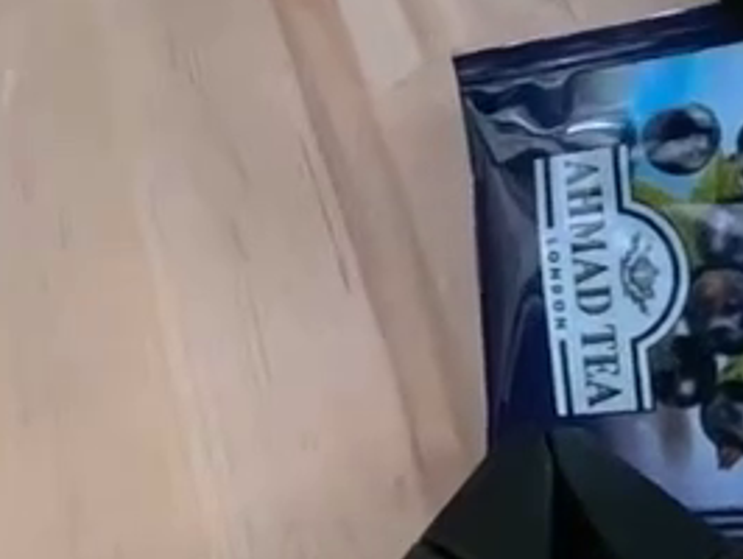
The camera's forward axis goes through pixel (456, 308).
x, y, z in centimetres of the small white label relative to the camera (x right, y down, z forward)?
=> (1.8, -0.7, 11.3)
